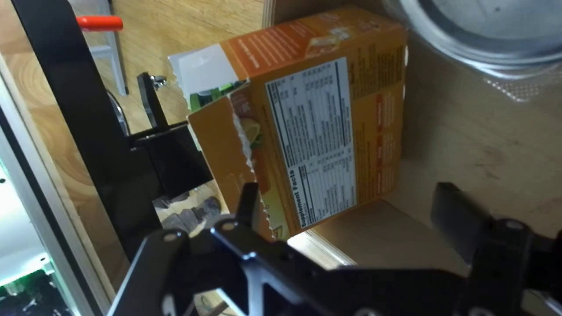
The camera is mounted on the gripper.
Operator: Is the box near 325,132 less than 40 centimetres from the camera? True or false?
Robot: True
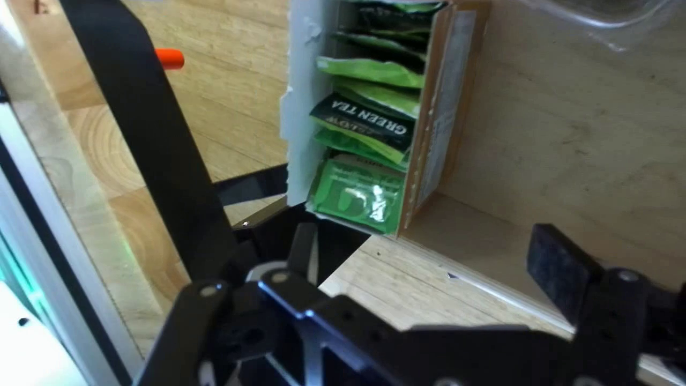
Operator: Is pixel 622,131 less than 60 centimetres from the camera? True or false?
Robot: True
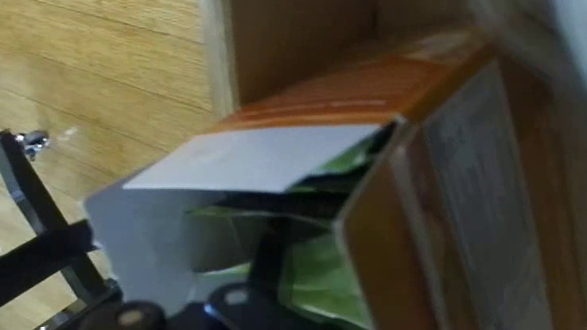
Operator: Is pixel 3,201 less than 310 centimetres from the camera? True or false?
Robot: True
